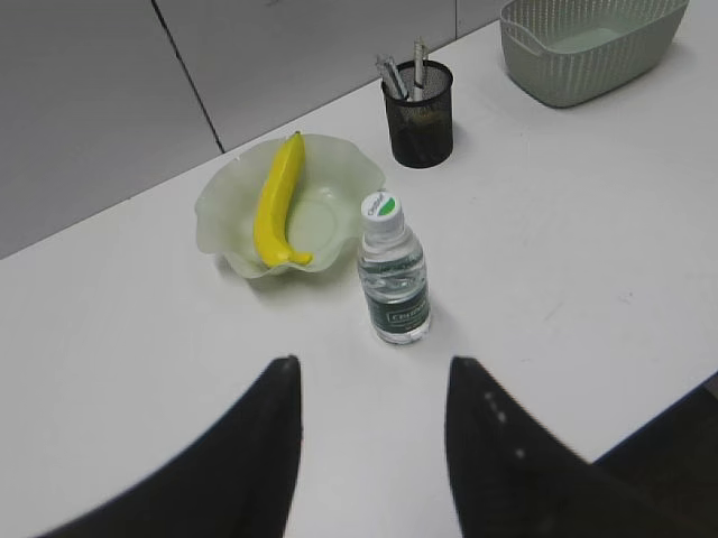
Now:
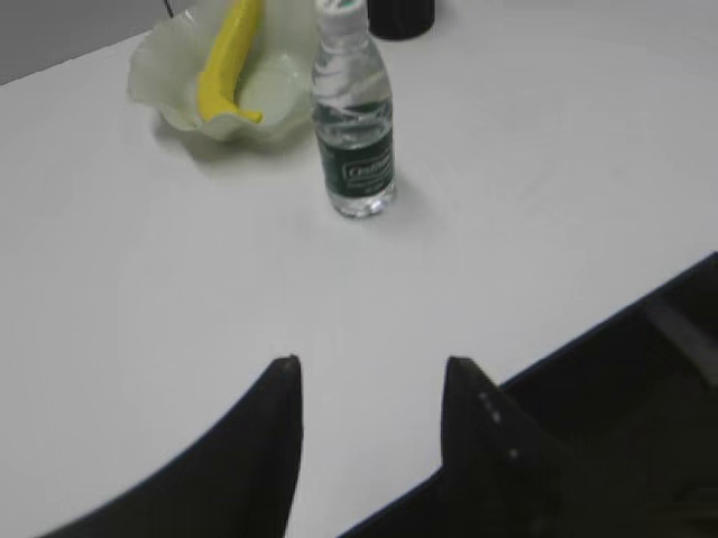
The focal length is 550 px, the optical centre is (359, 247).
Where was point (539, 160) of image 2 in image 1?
[552, 286]
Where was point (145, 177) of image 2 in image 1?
[215, 312]
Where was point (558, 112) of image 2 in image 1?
[565, 237]
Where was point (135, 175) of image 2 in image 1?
[207, 310]
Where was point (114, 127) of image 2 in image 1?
[184, 263]
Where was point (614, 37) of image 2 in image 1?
[611, 159]
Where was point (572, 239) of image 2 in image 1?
[585, 363]
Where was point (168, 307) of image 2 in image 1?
hidden
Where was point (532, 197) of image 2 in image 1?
[548, 323]
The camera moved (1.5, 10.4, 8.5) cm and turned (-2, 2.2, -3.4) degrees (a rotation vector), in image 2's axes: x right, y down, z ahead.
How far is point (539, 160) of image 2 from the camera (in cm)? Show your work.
Same point in image 1: (552, 286)
Lens distortion: small
Without the rotation = (552, 286) rotated by (2, -2.2, 3.4) degrees = (526, 277)
Disparity in y = 277 − 160 = 117 px
Pixels from centre = 277 − 247 = 30 px
Depth = (focal length × move down − pixels from centre × move ahead) ÷ disparity = (550 × 10.4 − 30 × 8.5) ÷ 117 = (5720 − 255) ÷ 117 = 5465 ÷ 117 = 46.7 cm
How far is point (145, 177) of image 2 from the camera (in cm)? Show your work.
Same point in image 1: (215, 312)
Lens distortion: small
Without the rotation = (215, 312) rotated by (2, -2.2, 3.4) degrees = (190, 284)
Disparity in y = 284 − 177 = 107 px
Pixels from centre = 284 − 247 = 37 px
Depth = (focal length × move down − pixels from centre × move ahead) ÷ disparity = (550 × 10.4 − 37 × 8.5) ÷ 107 = (5720 − 314.5) ÷ 107 = 5405.5 ÷ 107 = 50.5 cm
